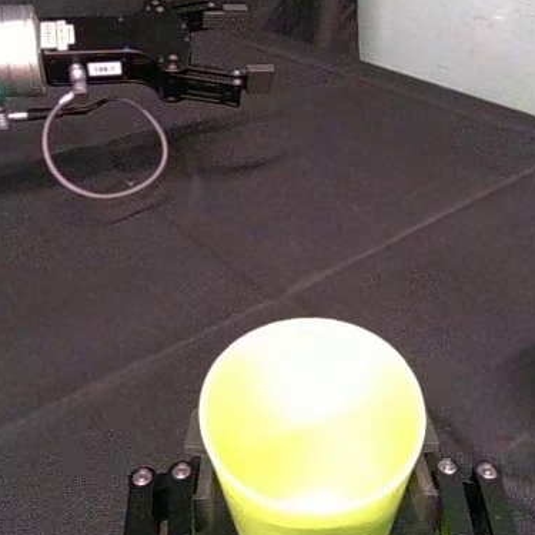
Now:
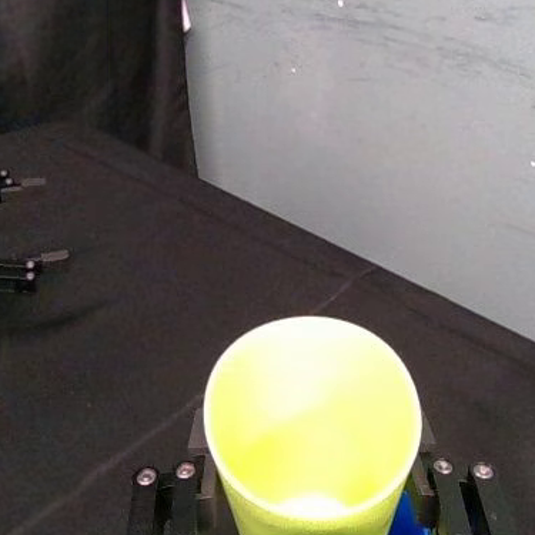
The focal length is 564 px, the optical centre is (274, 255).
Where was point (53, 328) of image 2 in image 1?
[238, 172]
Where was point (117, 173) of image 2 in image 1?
[291, 61]
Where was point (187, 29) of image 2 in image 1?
out of view
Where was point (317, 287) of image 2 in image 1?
[524, 153]
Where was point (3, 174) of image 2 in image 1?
out of view
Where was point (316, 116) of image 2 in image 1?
[501, 18]
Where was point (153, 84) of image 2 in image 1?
out of view
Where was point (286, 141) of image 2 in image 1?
[461, 53]
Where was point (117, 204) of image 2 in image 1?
[294, 83]
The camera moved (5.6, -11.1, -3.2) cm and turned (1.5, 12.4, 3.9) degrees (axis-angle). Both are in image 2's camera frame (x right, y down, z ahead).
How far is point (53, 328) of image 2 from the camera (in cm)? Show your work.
Same point in image 1: (238, 172)
Lens distortion: small
Corrected for the turn = (238, 172) rotated by (-1.5, -12.4, -3.9) degrees = (107, 191)
Parallax in y = 191 - 328 = -137 px
Pixels from centre = 191 - 255 = -64 px
Depth = (focal length * move down - pixels from centre * move ahead) / parallax = (564 * (-11.1) - (-64) * (-3.2)) / (-137) = (-6260.4 - 204.8) / (-137) = -6465.2 / (-137) = 47.2 cm
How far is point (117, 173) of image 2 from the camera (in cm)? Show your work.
Same point in image 1: (291, 61)
Lens distortion: small
Corrected for the turn = (291, 61) rotated by (-1.5, -12.4, -3.9) degrees = (155, 77)
Parallax in y = 77 - 173 = -96 px
Pixels from centre = 77 - 255 = -178 px
Depth = (focal length * move down - pixels from centre * move ahead) / parallax = (564 * (-11.1) - (-178) * (-3.2)) / (-96) = (-6260.4 - 569.6) / (-96) = -6830 / (-96) = 71.1 cm
